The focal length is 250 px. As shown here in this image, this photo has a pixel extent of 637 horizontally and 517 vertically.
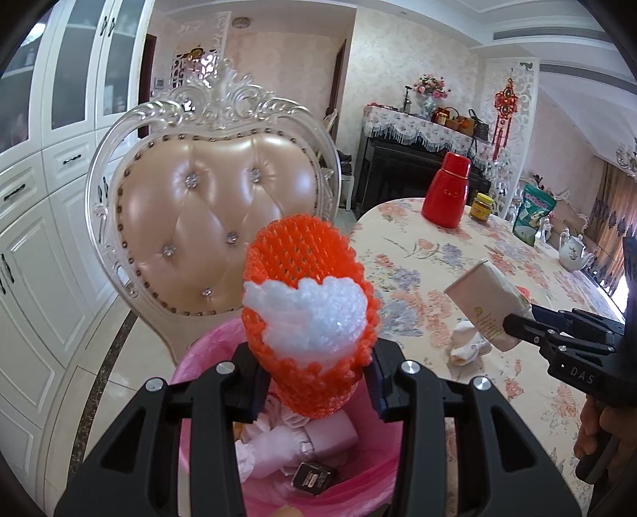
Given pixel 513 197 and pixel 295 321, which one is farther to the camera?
pixel 513 197

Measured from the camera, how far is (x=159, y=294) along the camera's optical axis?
0.41m

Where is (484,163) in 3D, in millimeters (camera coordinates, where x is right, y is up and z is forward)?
(2024, 1194, 2292)

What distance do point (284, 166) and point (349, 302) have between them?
0.45m

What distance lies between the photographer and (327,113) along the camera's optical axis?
3389 millimetres

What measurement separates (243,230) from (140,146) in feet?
0.86

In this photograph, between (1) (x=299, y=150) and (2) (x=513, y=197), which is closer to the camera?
(1) (x=299, y=150)

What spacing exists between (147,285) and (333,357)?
0.45 meters

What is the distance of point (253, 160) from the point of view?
0.43 meters

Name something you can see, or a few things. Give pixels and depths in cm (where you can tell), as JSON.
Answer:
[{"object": "orange net", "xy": [305, 387]}, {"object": "pink bin", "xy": [207, 350], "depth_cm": 22.8}]

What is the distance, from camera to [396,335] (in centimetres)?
32.6

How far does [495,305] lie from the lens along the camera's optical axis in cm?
16.9

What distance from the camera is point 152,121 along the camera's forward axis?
30.5 centimetres

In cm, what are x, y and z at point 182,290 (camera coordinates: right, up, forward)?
(-26.8, -5.8, 43.8)

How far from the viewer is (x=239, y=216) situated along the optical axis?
440 millimetres

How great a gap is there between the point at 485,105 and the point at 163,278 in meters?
3.56

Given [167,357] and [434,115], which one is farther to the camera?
[434,115]

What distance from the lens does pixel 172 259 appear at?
39.5 centimetres
